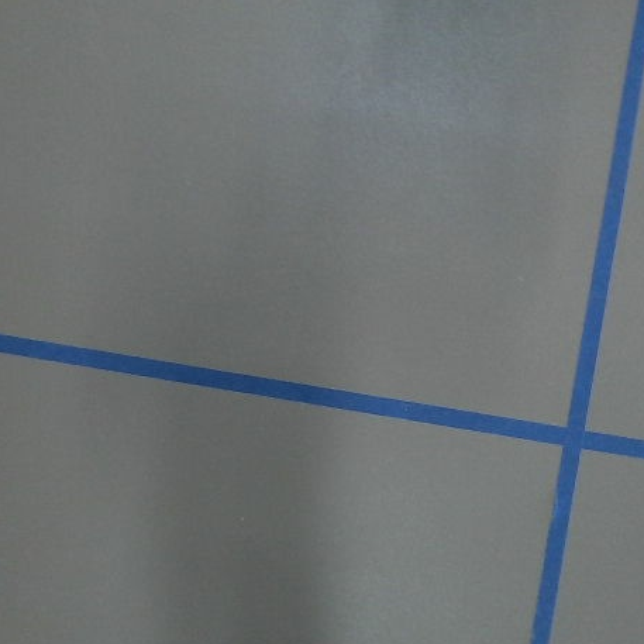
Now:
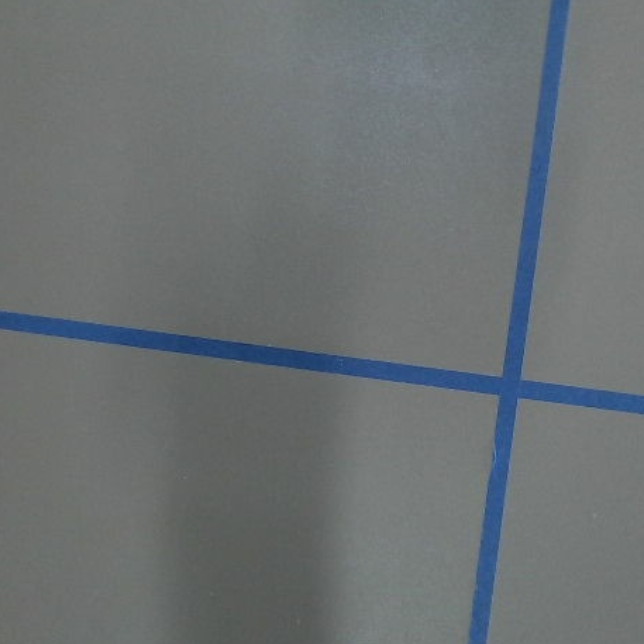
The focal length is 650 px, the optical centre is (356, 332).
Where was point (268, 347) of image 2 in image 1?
[334, 389]
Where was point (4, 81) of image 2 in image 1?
[75, 107]
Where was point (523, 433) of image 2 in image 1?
[585, 484]
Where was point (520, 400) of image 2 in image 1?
[584, 451]
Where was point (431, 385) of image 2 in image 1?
[496, 433]
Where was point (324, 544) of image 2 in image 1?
[383, 589]
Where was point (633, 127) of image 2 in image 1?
out of view
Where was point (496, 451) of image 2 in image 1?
[558, 501]
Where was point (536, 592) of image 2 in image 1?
[592, 643]
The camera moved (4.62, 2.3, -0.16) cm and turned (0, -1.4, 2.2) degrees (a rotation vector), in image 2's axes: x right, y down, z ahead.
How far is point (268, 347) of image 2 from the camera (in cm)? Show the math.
Same point in image 1: (334, 389)
Lens distortion: small
Without the rotation = (334, 389) rotated by (0, 1.4, -2.2) degrees = (352, 389)
Shift in x = 352 - 268 = 84 px
Pixels from centre = 352 - 356 = -4 px
Depth = (focal length * move right - pixels from centre * move ahead) / shift = (650 * 4.62 - (-4) * (-0.16)) / 84 = (3003 - 0.64) / 84 = 3002.36 / 84 = 35.7 cm
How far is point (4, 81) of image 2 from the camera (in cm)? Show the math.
Same point in image 1: (75, 107)
Lens distortion: small
Without the rotation = (75, 107) rotated by (0, 1.4, -2.2) degrees = (85, 120)
Shift in x = 85 - 4 = 81 px
Pixels from centre = 85 - 356 = -271 px
Depth = (focal length * move right - pixels from centre * move ahead) / shift = (650 * 4.62 - (-271) * (-0.16)) / 81 = (3003 - 43.36) / 81 = 2959.64 / 81 = 36.5 cm
